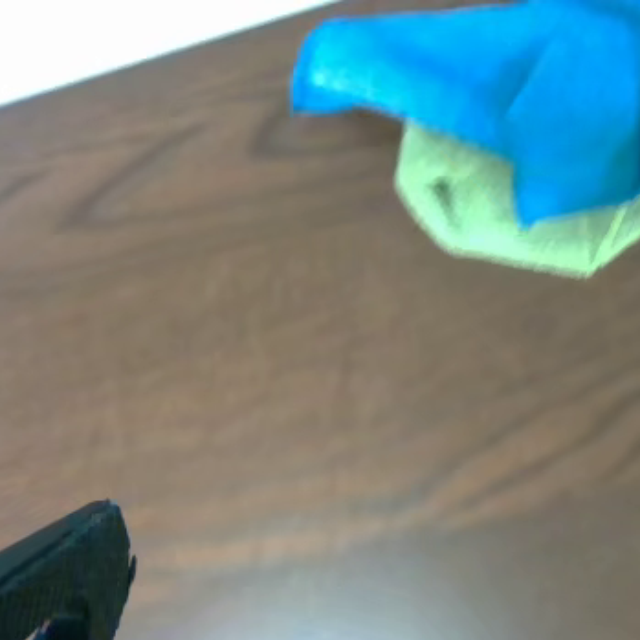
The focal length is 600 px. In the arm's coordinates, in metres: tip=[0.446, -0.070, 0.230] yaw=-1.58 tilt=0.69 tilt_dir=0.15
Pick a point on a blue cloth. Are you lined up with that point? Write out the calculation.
Blue cloth: pixel (584, 85)
Where the gripper would land if lowered vertically: (462, 501)
Offset right in the picture ≈ 0.068 m
Offset up in the picture ≈ 0.206 m
Picture right, in the arm's axes = (cos(yaw), sin(yaw)) = (cos(-1.58), sin(-1.58)) = (-0.009, -1.000)
Picture up, in the arm's axes = (-sin(yaw), cos(yaw)) = (1.000, -0.009)
Move = offset right × picture right + offset up × picture up = 0.068 × (-0.009, -1.000) + 0.206 × (1.000, -0.009) = (0.205, -0.070) m
Goal = tip + move = (0.446, -0.070) + (0.205, -0.070) = (0.651, -0.140) m
Length of the move = √(0.205² + (-0.070)²) = 0.217 m
Lined up (within 0.02 m)? 0.217 ≥ 0.02, so no
